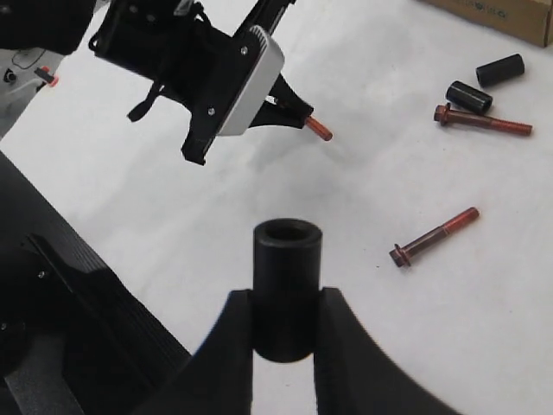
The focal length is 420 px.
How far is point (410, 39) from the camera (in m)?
0.43
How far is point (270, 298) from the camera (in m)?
0.11
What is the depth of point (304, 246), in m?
0.10
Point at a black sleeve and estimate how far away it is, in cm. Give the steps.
Position in the image: (286, 277)
Edge pixels: (285, 362), (288, 218)
Size in the image = sqrt((288 - 285)^2 + (362 - 218)^2) = 144 px
Real size: about 3.7 cm
Depth = focal length * real size / size in the image = 420 * 3.7 / 144 = 10.8 cm
